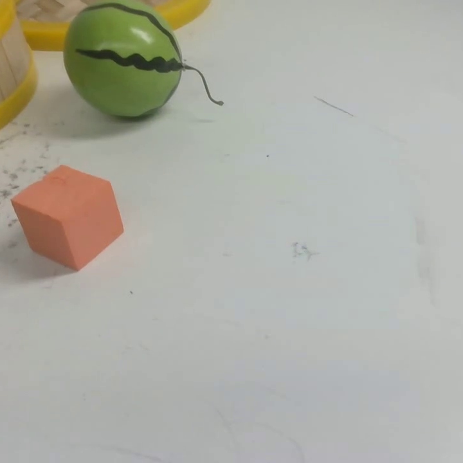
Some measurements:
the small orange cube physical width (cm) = 5.5
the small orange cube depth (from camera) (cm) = 28.5
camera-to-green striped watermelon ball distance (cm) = 36.3
